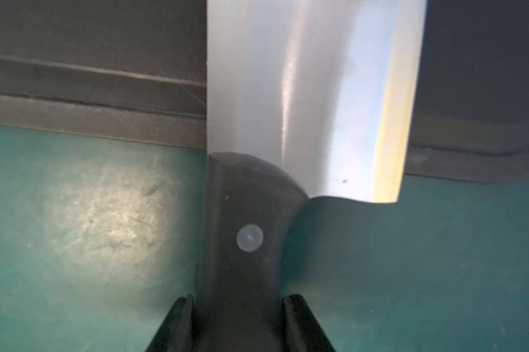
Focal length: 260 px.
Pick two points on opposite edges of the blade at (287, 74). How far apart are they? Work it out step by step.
Physical size ~ 6.9 cm
Endpoints: (208, 74), (416, 74)
Size in pixels = 416 - 208 = 208 px
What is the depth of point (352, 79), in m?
0.080
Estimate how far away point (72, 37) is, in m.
0.083
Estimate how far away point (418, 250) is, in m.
0.106
